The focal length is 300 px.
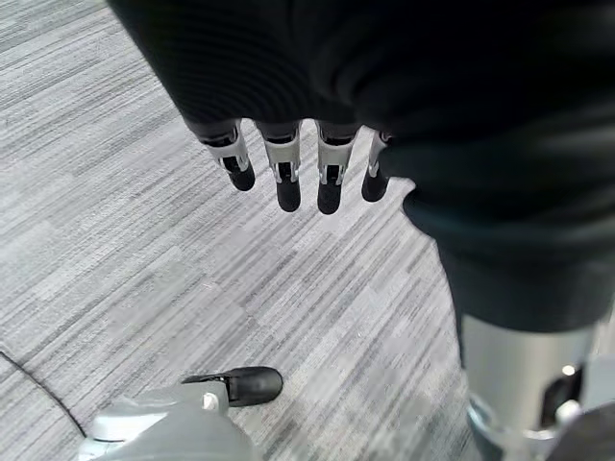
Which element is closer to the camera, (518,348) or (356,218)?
(518,348)

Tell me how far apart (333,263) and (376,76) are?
0.600 m

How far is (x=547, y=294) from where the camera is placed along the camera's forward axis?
0.055 metres

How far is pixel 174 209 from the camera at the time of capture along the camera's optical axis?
0.627 m

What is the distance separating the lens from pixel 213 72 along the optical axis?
0.206 ft

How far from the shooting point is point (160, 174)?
64.7cm

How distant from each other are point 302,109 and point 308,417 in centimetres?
57.3

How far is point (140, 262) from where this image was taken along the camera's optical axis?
58.1 cm

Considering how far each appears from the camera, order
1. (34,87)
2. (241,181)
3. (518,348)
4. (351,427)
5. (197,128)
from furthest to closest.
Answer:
(34,87) > (351,427) > (241,181) > (197,128) > (518,348)

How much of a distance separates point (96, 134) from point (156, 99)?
153mm

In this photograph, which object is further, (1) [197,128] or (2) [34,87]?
(2) [34,87]

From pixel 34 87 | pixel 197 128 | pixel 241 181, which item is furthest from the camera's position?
pixel 34 87

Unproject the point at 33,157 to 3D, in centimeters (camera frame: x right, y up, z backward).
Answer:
(-56.6, 18.1, -60.4)

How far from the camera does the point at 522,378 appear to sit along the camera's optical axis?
2.80 inches

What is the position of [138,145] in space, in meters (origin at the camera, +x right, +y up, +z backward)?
(-0.380, 0.223, -0.656)

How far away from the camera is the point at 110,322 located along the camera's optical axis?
0.540m

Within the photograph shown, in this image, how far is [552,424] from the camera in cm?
7.9

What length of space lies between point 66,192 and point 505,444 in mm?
766

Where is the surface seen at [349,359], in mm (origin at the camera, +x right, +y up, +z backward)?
(69, -217, -584)

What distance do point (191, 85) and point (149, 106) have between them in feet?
2.531

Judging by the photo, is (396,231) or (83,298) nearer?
(83,298)

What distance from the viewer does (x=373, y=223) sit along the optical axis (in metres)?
0.698

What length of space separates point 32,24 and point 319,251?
871 mm
